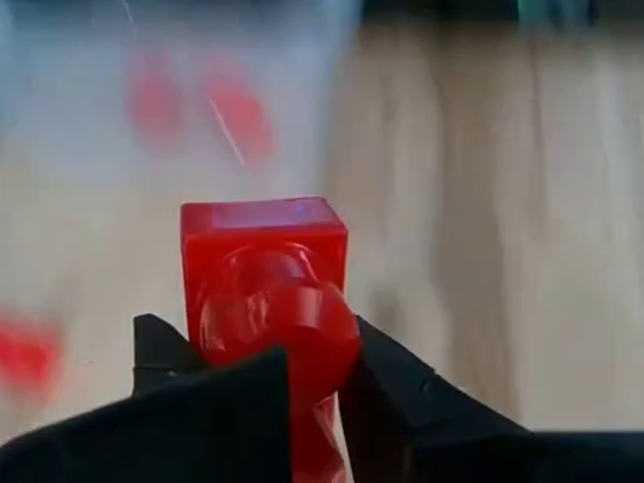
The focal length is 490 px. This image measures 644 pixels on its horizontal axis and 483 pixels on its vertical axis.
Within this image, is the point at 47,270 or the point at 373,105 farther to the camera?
the point at 373,105

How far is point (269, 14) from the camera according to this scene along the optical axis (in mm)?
401

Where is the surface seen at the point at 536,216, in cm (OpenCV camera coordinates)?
(13.2, -1.5, 30.8)

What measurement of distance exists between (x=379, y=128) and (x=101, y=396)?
0.250 metres

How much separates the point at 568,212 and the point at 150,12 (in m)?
0.363

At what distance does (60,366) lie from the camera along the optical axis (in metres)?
0.284

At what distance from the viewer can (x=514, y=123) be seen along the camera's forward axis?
1.114ft

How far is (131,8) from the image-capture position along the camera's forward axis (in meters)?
0.416

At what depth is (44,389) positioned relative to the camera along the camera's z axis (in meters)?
0.278

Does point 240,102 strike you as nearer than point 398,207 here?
No

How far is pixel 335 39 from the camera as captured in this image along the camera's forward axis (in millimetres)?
385

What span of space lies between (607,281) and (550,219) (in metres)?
0.047

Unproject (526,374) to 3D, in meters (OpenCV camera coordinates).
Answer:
(0.109, 0.072, 0.267)

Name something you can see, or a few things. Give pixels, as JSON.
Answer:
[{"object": "red block", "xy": [260, 264]}]

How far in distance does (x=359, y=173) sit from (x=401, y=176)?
0.028m

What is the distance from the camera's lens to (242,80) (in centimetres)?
37.4

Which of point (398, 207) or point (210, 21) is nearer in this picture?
point (398, 207)

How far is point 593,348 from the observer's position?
27.1cm
